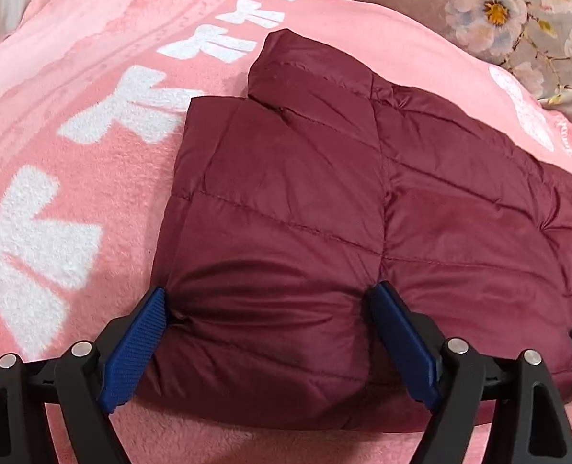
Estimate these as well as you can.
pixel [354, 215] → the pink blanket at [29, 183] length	18.7 centimeters
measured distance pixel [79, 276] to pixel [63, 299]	1.4 centimeters
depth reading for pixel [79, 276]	11.1 centimeters
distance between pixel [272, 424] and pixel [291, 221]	8.1 centimeters
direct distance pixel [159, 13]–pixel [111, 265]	38.1 centimeters
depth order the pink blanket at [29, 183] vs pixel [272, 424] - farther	the pink blanket at [29, 183]
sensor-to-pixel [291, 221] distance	11.8 centimeters
